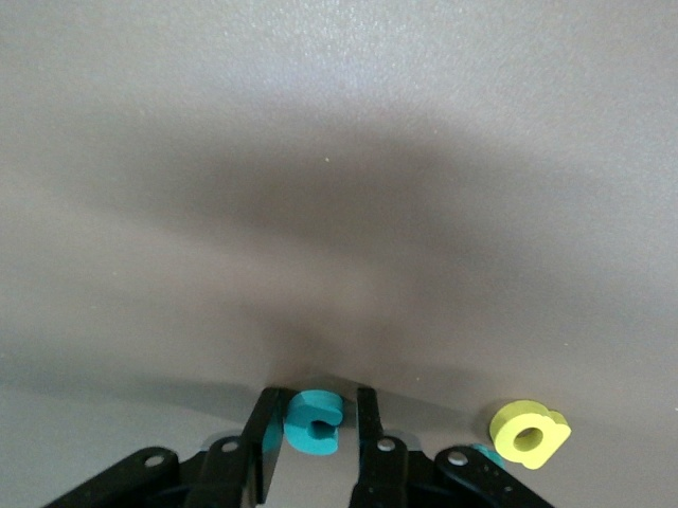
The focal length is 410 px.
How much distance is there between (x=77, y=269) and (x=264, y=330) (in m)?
0.066

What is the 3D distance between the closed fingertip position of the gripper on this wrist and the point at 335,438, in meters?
0.014

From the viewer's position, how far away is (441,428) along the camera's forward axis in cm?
16.0

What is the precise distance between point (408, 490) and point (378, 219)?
0.250ft

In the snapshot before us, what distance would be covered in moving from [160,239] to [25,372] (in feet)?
0.258

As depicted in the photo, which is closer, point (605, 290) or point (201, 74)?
point (201, 74)

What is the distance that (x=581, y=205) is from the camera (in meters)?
0.128

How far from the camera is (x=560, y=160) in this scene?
123 millimetres

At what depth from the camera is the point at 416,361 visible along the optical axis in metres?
0.149

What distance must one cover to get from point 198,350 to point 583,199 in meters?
0.139

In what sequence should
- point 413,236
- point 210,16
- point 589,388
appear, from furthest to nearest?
point 589,388 > point 413,236 > point 210,16

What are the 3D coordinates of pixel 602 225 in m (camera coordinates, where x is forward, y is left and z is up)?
(0.130, -0.083, 0.010)

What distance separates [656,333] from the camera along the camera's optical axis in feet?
0.473

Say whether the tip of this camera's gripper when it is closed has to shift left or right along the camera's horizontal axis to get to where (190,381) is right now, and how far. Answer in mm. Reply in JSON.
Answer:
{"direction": "left", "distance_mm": 46}

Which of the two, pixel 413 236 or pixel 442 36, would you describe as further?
pixel 413 236

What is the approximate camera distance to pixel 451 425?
0.524 ft

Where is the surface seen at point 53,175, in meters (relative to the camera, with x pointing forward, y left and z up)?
(0.125, 0.089, 0.026)

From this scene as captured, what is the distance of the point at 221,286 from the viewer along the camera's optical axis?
0.454 feet

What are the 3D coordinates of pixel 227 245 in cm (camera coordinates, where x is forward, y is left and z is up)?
(13.3, 3.7, 0.4)

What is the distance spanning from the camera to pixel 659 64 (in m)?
0.113

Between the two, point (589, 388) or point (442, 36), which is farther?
point (589, 388)

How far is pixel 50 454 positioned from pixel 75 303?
0.074 metres

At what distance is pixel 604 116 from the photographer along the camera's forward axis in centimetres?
11.8

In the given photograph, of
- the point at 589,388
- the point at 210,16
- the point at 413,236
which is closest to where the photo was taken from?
the point at 210,16

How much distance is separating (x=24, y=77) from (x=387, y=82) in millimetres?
103

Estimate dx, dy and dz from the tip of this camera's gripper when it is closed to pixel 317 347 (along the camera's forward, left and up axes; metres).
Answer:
(-0.017, -0.001, 0.030)
